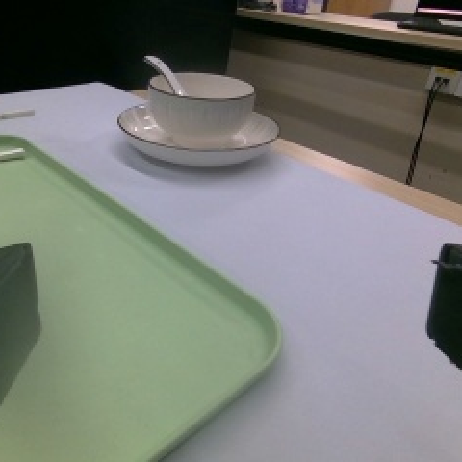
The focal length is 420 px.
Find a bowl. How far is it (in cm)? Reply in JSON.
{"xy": [201, 118], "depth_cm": 40.8}
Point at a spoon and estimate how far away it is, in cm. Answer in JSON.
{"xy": [153, 60], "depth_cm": 46.6}
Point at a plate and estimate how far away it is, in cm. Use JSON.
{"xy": [231, 154], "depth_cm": 40.7}
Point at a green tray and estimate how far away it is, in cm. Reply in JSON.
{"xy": [160, 341], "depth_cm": 22.4}
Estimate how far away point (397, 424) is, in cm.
19.6
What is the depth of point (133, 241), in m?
0.301
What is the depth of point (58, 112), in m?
0.558
